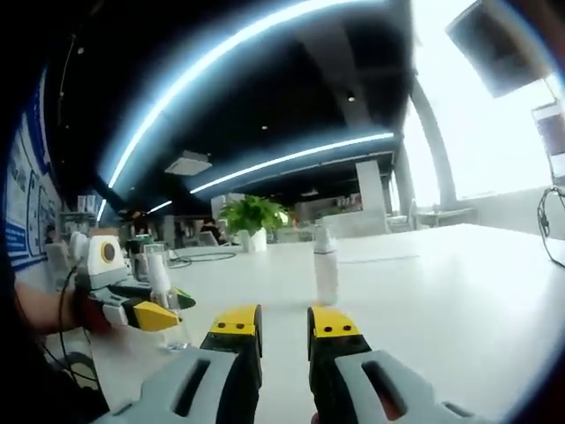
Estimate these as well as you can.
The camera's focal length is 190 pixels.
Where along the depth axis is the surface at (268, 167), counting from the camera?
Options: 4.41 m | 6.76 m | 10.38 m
4.41 m
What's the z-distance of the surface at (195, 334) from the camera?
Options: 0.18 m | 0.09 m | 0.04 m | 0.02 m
0.18 m
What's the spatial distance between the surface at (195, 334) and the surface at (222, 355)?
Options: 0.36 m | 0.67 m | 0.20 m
0.20 m
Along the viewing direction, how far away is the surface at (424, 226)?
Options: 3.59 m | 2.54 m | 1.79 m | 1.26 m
1.79 m
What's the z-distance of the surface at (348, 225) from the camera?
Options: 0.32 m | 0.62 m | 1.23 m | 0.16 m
1.23 m
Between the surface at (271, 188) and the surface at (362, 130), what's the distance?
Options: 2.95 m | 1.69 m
2.95 m
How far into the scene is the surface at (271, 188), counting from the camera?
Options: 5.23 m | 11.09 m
5.23 m
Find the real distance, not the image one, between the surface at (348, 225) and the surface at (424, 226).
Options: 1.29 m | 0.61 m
1.29 m
